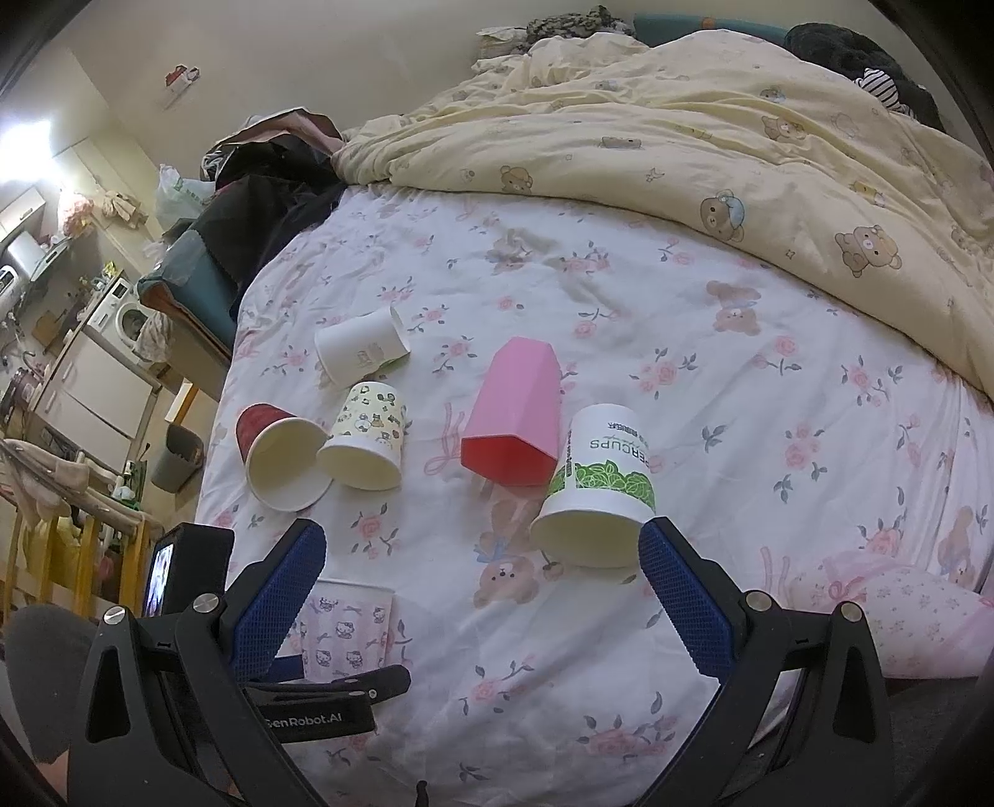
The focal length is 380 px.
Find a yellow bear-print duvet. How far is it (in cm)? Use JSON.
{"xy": [684, 137], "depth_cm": 34.7}
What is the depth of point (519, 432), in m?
0.225
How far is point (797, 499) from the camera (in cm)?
17.4
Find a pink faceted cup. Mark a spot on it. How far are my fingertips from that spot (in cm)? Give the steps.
Where the fingertips would meet: at (485, 518), depth ≈ 12.9 cm
Pink faceted cup: at (513, 423), depth ≈ 23.1 cm
Forward = object depth - fingertip depth = 23.1 - 12.9 = 10.2 cm
Right of the fingertips ≈ 1.8 cm
Down from the fingertips ≈ -3.1 cm
Total distance = sqrt(forward^2 + right^2 + down^2) = sqrt(10.2^2 + 1.8^2 + (-3.1)^2) = 10.8 cm
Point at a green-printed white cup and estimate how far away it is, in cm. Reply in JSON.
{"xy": [600, 491], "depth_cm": 17.9}
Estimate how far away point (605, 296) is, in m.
0.332
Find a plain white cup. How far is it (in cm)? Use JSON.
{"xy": [361, 351], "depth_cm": 35.6}
